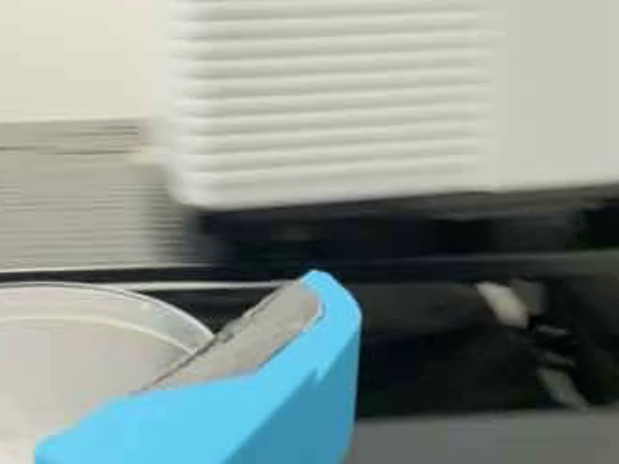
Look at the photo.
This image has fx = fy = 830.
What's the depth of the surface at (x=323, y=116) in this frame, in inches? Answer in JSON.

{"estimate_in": 13.3}

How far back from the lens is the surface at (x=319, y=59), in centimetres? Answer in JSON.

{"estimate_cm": 33.1}

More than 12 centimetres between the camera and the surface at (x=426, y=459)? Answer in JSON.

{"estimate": true}

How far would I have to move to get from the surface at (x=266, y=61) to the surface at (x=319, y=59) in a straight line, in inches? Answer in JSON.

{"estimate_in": 0.8}

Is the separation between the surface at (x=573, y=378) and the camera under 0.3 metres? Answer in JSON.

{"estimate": false}

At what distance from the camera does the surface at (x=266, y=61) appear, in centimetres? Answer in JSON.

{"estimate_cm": 32.8}

